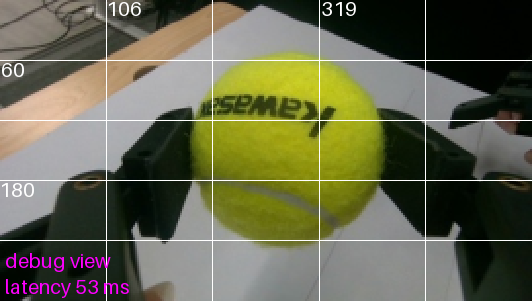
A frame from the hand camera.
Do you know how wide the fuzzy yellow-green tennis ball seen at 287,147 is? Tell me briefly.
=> It measures about 0.064 m.
